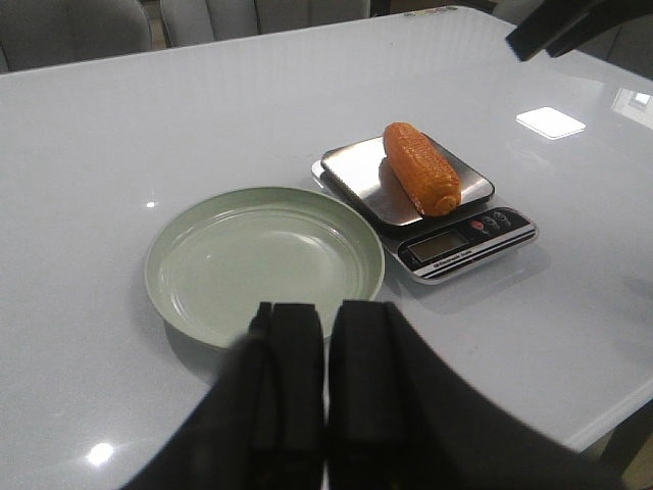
Teleop here, how wide is the corn seen at <430, 181> so I can set the jaws? 4.5 cm
distance from camera to the scale seen at <436, 249>? 44.1 cm
